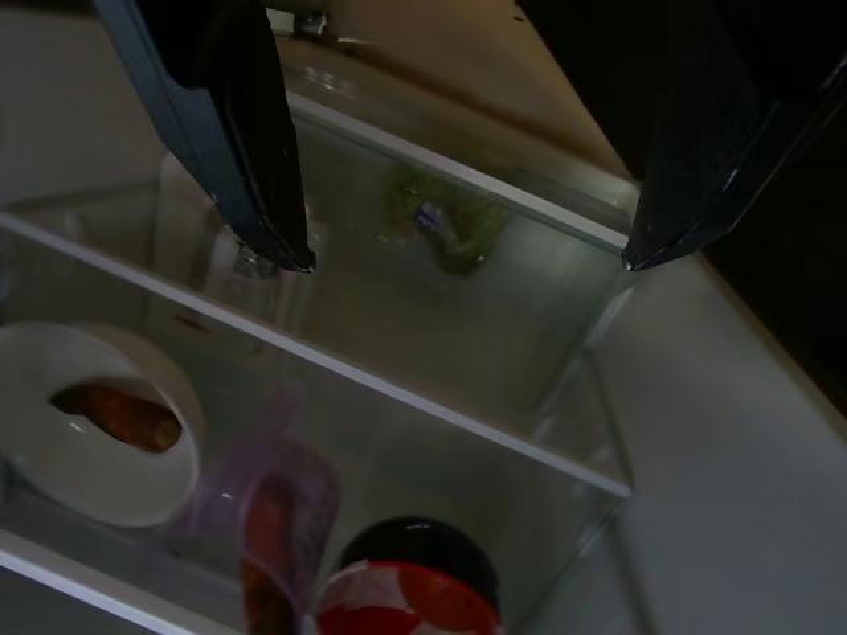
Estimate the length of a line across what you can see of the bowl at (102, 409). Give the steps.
Physical size ≈ 12.2 cm
Opposite edges: (102, 326), (102, 520)
Size in pixels = 520 − 326 = 194 px
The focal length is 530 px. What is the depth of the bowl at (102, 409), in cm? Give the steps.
Depth = focal length × physical size ÷ size in pixels = 530 × 12.2 ÷ 194 = 33.3 cm
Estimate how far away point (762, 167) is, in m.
0.073
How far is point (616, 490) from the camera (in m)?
0.341
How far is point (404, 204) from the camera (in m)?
0.564
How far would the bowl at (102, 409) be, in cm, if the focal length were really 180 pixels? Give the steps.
Depth = focal length × physical size ÷ size in pixels = 180 × 12.2 ÷ 194 = 11.3 cm
